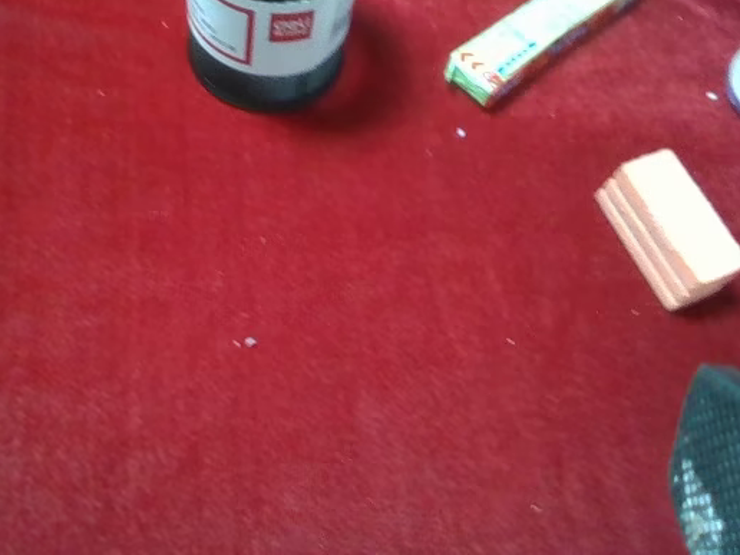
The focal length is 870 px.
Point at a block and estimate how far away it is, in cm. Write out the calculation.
Position in the image: (680, 245)
Opposite edges: (625, 163), (713, 292)
Apparent size = √((713 - 625)² + (292 - 163)²) = 156 px
Actual size ≈ 6.8 cm
Distance from the camera = focal length × actual size / apparent size = 870 × 6.8 / 156 = 37.9 cm
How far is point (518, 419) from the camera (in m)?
0.378
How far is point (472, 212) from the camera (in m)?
0.421
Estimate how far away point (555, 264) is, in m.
0.412
